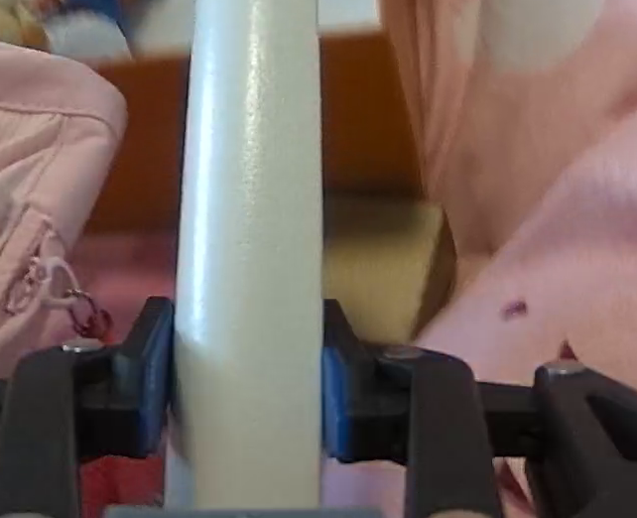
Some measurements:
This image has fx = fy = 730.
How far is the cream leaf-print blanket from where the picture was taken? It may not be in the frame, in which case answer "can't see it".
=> can't see it
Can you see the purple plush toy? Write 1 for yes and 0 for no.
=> 0
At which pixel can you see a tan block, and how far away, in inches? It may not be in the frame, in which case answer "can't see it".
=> <385, 268>, 11.2 inches
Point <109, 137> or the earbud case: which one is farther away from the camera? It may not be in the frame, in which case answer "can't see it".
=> can't see it
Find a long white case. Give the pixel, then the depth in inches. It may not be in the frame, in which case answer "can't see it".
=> <253, 169>, 5.1 inches
